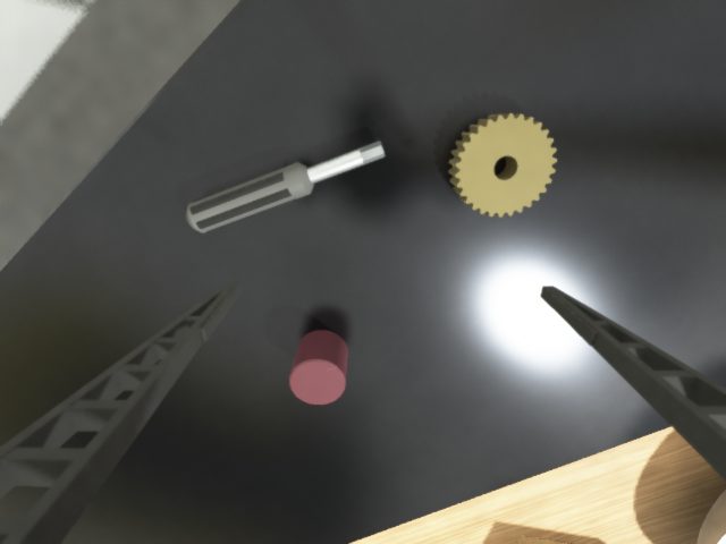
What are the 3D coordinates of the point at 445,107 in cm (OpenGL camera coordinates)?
(3.6, 7.3, -16.2)

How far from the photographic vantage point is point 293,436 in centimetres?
23.7

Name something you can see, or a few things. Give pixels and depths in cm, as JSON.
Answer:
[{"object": "gear", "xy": [517, 170], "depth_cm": 15.9}, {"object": "screwdriver", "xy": [271, 189], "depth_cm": 16.1}, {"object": "cylinder", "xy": [319, 367], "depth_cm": 18.1}]

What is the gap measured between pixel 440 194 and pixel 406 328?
76 mm

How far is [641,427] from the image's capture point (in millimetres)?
234

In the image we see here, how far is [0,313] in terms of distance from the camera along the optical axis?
20.3 centimetres

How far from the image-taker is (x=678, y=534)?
27.4cm

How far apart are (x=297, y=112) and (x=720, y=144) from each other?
0.193 metres

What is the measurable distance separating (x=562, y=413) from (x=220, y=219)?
0.750 feet

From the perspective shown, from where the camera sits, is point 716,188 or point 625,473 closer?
point 716,188

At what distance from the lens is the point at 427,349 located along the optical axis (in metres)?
0.211

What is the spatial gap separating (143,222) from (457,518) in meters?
0.284

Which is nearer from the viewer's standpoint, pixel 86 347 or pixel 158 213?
pixel 158 213

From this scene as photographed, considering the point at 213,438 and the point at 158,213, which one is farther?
the point at 213,438

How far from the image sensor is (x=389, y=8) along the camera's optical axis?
148 mm

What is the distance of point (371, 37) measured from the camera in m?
0.152

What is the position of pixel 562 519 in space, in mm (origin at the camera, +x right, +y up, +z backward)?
(145, -181, -268)

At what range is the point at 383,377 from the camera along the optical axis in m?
0.219
